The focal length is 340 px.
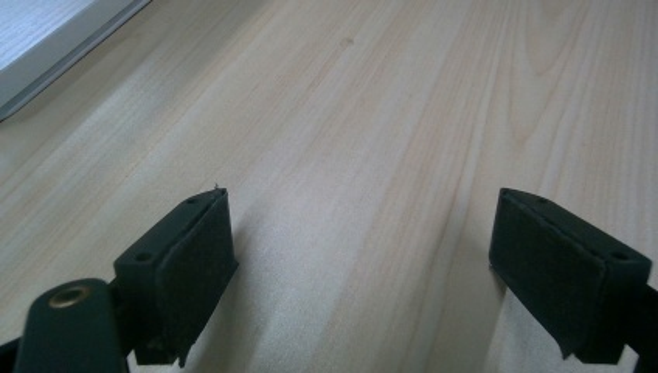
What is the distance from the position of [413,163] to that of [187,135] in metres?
0.11

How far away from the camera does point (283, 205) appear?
0.464ft

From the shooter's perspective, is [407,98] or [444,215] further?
[407,98]

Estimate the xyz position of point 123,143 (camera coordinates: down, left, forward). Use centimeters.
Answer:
(-2.1, 9.8, 16.0)

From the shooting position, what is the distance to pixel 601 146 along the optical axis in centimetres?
15.0

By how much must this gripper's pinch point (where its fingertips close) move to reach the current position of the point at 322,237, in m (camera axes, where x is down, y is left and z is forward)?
(0.013, 0.012, 0.021)

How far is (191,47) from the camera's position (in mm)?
191

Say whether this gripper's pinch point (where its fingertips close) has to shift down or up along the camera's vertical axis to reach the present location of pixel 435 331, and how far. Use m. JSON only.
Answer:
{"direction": "down", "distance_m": 0.043}

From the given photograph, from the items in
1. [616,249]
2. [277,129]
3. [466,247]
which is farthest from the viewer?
[277,129]

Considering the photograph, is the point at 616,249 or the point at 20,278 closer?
the point at 616,249

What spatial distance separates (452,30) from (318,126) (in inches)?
3.94

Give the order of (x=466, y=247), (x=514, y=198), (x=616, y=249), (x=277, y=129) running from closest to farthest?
(x=616, y=249), (x=514, y=198), (x=466, y=247), (x=277, y=129)

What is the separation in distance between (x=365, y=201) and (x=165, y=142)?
99 millimetres

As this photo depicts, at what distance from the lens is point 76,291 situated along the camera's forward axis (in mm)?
61

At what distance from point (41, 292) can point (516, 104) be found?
0.720 feet

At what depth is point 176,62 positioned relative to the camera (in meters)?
0.18

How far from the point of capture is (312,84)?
0.17m

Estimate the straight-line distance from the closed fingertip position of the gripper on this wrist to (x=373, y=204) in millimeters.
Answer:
28

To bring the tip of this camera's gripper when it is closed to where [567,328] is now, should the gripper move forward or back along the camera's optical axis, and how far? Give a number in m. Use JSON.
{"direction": "back", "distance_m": 0.040}

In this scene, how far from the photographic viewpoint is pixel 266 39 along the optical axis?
0.19 metres

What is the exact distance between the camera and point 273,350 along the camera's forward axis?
0.377ft

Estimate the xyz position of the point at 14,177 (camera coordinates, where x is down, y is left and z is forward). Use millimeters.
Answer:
(-4, 143, 153)

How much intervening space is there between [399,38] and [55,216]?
189 mm

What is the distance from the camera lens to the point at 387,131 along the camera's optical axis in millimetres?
157

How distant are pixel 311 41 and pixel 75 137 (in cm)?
13.0

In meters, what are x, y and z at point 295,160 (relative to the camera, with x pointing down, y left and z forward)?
(-0.012, 0.015, 0.152)

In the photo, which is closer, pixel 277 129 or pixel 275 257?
pixel 275 257
